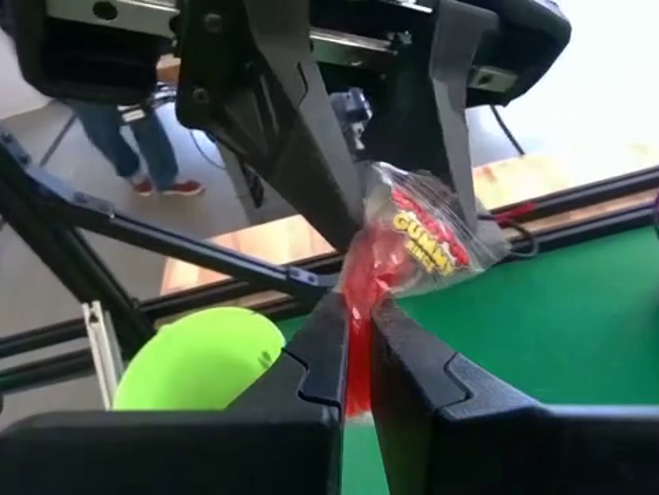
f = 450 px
### Is the packet at (427, 226) nearer than 200 millimetres to the camera or not?
yep

### What is the depth value of the spot at (482, 47)? Roughly is fine.
165 millimetres

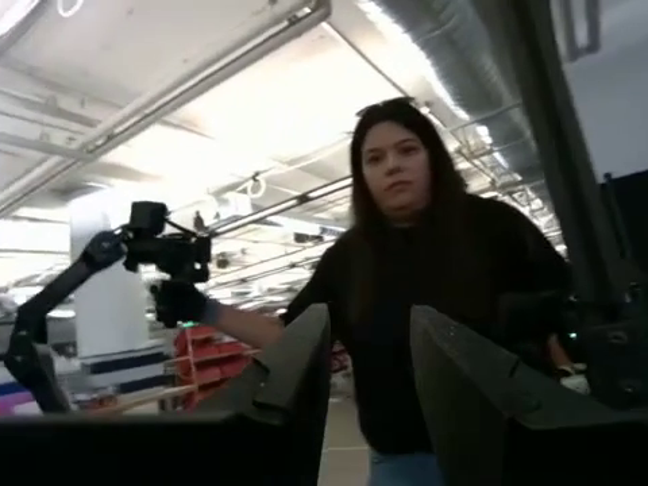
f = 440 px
### Is the spot at (118, 301) nearer than 2000 millimetres to the camera or not?
nope

### What is the depth value of the spot at (605, 277)? Roughly is fine.
184 millimetres

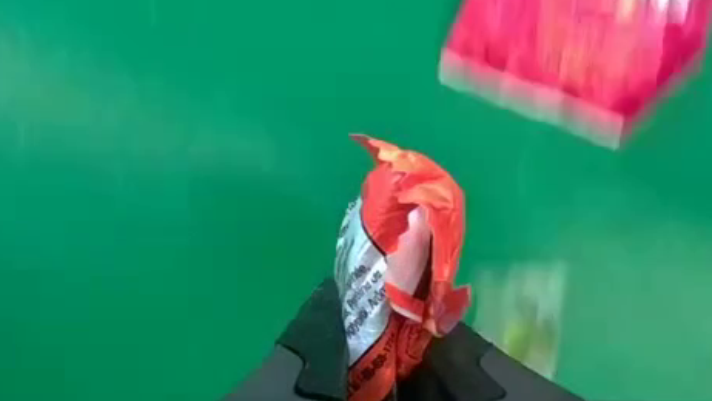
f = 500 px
### Is the spot at (261, 242) nearer than 300 millimetres to the camera or not?
yep

### What is the depth value of the orange-red candy at (395, 312)? Roughly is fine.
75 millimetres

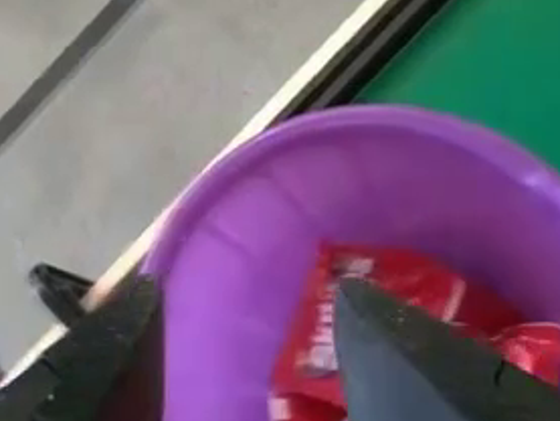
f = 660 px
### Is the spot at (326, 130) nearer than 520 millimetres to the camera or not?
yep

### What is the depth value of the purple bucket at (413, 181)? Roughly is fine.
261 millimetres

